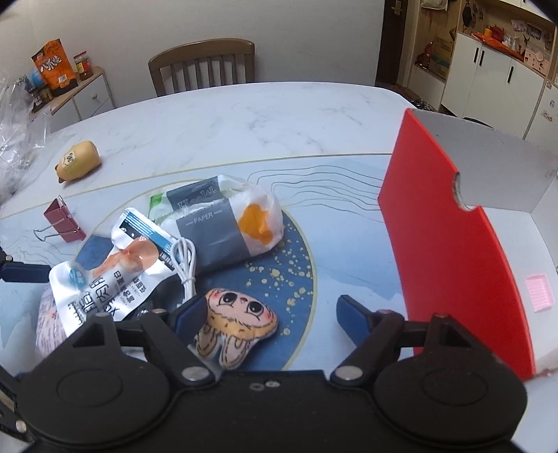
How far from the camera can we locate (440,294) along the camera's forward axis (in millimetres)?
138

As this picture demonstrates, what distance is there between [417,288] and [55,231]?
15.82 inches

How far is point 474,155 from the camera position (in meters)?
0.199

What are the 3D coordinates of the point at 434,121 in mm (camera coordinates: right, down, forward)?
(141, -103, 180)

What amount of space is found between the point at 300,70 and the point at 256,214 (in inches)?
43.52

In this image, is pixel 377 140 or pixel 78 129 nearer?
pixel 377 140

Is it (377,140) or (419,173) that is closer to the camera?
(419,173)

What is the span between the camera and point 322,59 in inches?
37.89

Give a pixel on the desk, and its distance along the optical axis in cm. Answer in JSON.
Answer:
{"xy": [244, 118], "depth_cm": 37.8}

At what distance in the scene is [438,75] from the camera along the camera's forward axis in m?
1.780

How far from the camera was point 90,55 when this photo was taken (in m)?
0.729

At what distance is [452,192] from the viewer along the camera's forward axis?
0.418 feet

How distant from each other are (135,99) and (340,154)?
3.755ft

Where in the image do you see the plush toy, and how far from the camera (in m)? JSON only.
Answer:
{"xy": [234, 331], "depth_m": 0.153}

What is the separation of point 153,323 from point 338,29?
1258 mm

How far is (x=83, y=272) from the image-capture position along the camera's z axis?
0.532 ft

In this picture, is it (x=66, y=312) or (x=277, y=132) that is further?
(x=277, y=132)

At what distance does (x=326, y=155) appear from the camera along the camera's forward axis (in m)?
0.311

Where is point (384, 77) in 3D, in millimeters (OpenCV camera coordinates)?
(1285, -1876, 2404)
